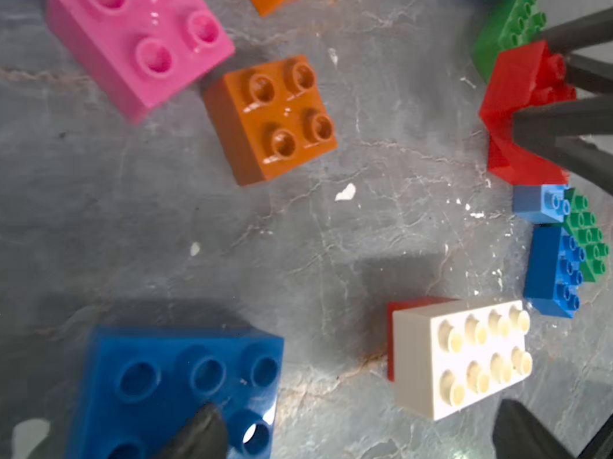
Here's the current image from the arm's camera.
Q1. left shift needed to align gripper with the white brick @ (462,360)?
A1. Nope

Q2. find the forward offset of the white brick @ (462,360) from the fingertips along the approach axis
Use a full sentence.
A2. Ignoring sideways offset, the white brick @ (462,360) is ahead of the fingertips along the gripper's pointing direction by 1.5 in.

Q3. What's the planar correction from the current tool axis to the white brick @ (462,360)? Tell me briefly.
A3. You'd move 1.5 in right and 1.1 in down.

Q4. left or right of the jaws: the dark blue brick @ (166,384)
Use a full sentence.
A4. The side of the gripper that the dark blue brick @ (166,384) is on is the left.

